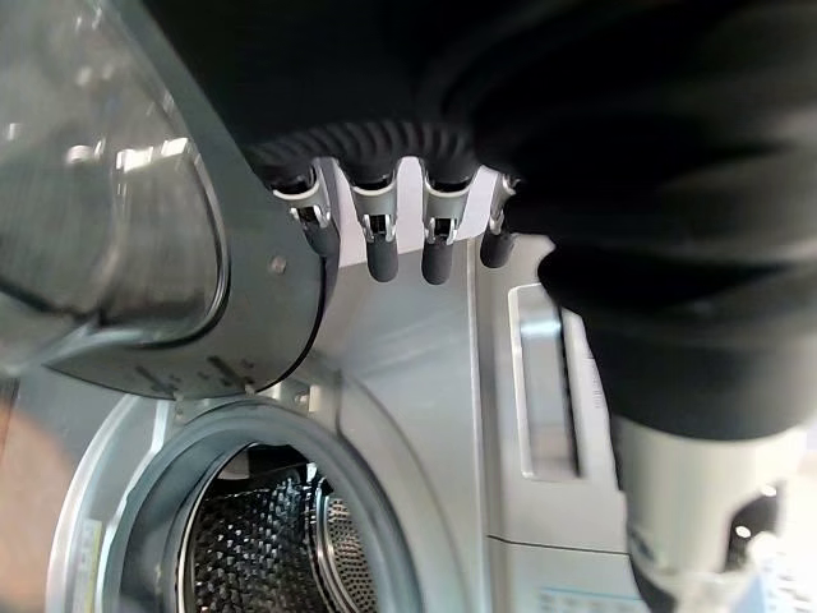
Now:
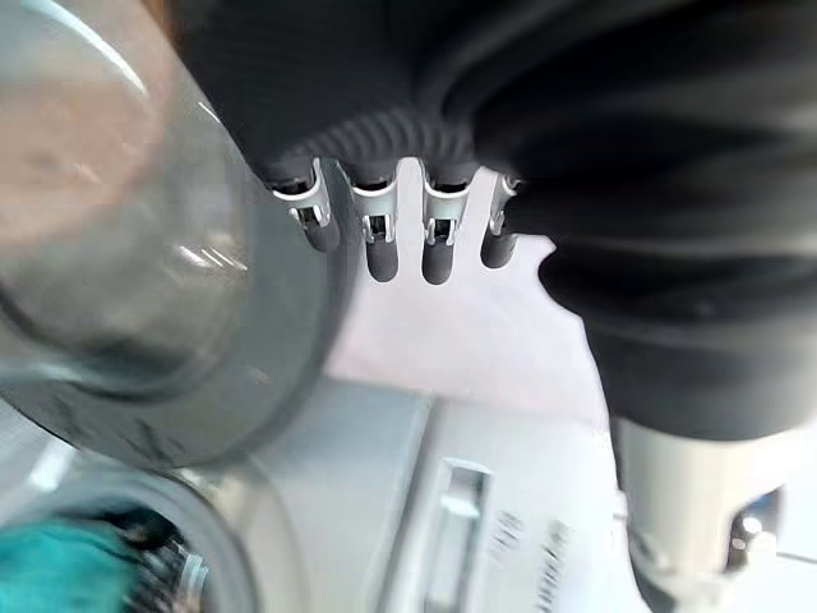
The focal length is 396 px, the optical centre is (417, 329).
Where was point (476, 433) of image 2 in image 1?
hidden
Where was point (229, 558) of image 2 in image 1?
[335, 456]
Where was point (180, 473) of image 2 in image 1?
[267, 395]
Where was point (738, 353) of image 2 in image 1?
on the gripper
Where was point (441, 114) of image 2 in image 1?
on the gripper
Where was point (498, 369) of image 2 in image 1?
hidden
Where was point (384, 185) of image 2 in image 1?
on the gripper
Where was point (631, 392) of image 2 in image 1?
on the gripper
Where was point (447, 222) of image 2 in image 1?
on the gripper
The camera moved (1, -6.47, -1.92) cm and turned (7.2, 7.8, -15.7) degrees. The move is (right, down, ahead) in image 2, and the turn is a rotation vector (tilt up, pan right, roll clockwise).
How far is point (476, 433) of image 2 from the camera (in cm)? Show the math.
Match in image 1: hidden, so can't triangulate
Estimated depth ≈ 29.2 cm
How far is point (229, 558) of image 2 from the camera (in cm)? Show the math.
Match in image 1: (335, 456)
Lens distortion: small
Corrected for the turn = (335, 456) rotated by (-7.2, -7.8, 15.7) degrees = (230, 482)
Parallax in y = 482 - 558 = -76 px
Pixels from centre = 482 - 329 = 153 px
Depth = (focal length * move down - pixels from centre * move ahead) / parallax = (396 * (-6.47) - 153 * (-1.92)) / (-76) = (-2562.12 - (-293.76)) / (-76) = -2268.36 / (-76) = 29.8 cm
